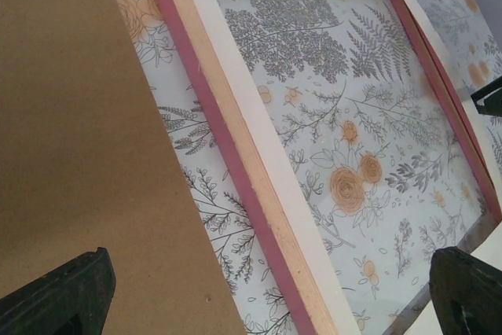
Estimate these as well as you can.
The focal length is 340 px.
how far left-right is the cardboard board at (56, 181) relative to the hand
(in inches) No need to be exact. Number only. Count right as positive.
-4
How far should the end effector advance along its axis to be level with the cardboard board at (56, 181) (inches)? No need to be exact. Number only.
3
